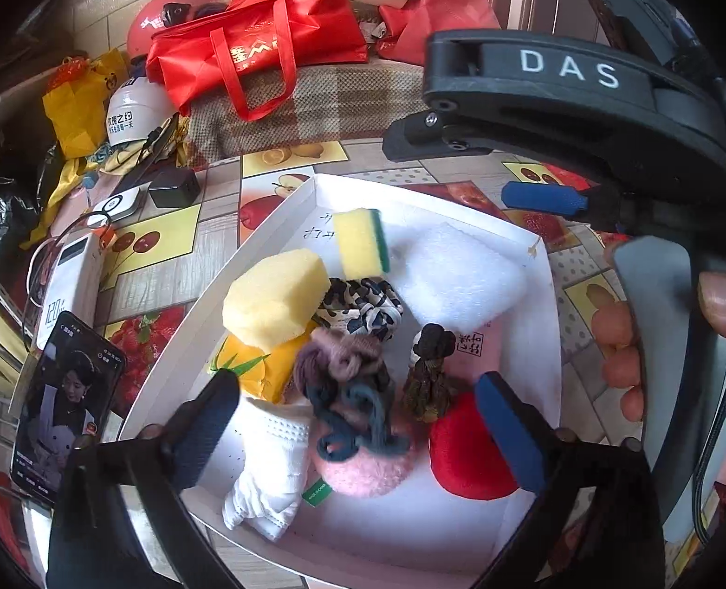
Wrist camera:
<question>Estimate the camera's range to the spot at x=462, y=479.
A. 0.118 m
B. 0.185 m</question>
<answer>A</answer>
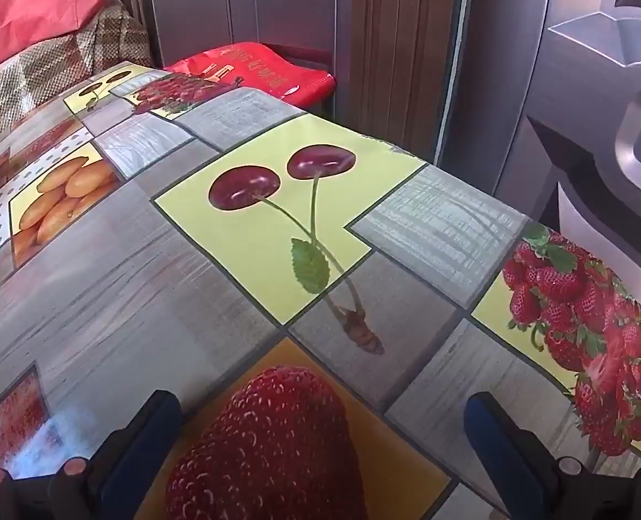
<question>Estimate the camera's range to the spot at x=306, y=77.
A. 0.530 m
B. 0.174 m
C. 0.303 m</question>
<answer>A</answer>
